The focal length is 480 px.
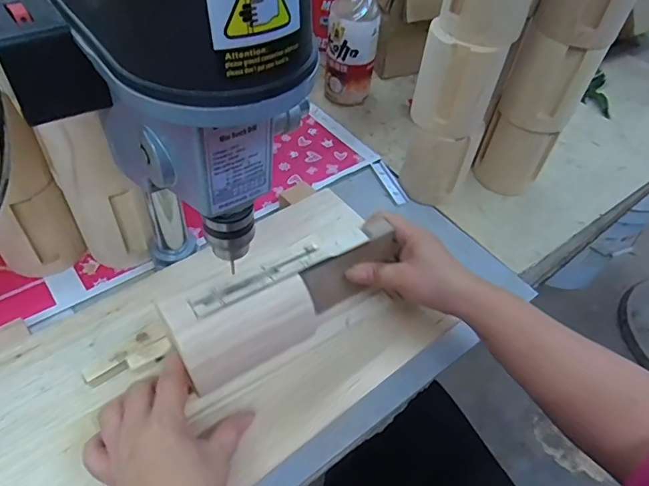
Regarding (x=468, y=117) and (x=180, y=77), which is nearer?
(x=180, y=77)

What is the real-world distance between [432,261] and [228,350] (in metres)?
0.175

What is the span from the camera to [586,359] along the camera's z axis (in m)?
0.355

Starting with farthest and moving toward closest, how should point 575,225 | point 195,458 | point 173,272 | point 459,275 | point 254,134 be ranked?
point 575,225 > point 173,272 > point 459,275 > point 195,458 > point 254,134

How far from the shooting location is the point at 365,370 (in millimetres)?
409

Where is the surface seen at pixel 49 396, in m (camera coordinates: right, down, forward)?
(-0.213, 0.119, 0.371)

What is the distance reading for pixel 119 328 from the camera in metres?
0.412

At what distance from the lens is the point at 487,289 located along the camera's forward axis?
38.5cm

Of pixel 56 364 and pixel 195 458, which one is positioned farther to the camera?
pixel 56 364

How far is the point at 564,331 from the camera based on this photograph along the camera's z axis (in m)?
0.370

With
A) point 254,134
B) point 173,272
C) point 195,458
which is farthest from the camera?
point 173,272

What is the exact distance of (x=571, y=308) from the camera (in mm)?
1405

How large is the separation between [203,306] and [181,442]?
3.47 inches

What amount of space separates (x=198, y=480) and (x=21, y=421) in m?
0.160

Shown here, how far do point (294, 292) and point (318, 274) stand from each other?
0.049 metres

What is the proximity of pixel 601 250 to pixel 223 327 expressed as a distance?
1.220 meters

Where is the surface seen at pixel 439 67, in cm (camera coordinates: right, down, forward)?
(11.2, -17.2, 47.0)

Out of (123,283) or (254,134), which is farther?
(123,283)

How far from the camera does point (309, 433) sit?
38.6 cm

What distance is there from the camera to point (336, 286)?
0.410 metres

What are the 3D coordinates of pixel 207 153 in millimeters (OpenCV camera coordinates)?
(-57, -44, 234)

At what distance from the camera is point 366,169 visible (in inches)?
24.54

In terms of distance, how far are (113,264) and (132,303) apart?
79mm
